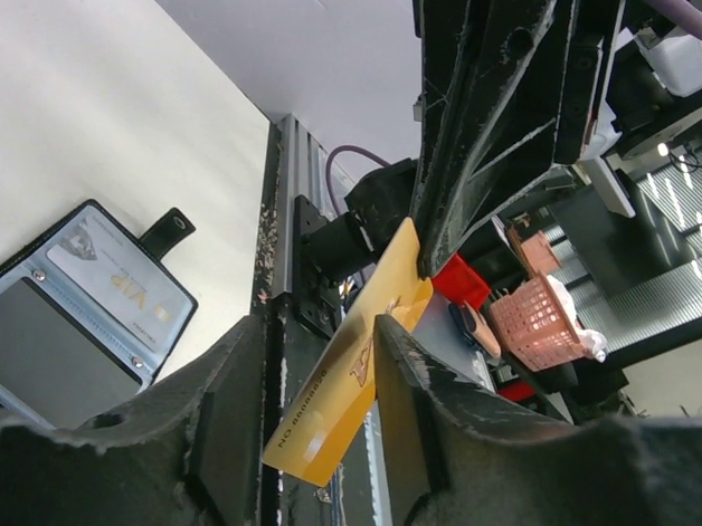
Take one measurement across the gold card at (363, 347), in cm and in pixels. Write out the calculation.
True size ~ 8.4 cm
Edge pixels: (291, 474), (419, 251)
Size in pixels = sqrt((419 - 291)**2 + (474 - 251)**2) = 257 px
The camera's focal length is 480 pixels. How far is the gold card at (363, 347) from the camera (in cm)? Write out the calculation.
Distance = focal length * true size / size in pixels = 480 * 8.4 / 257 = 15.7 cm
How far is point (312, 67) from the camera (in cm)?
69.5
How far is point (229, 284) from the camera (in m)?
0.404
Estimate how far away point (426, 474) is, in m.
0.058
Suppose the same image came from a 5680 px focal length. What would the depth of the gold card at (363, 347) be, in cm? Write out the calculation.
Distance = focal length * true size / size in pixels = 5680 * 8.4 / 257 = 185.6 cm
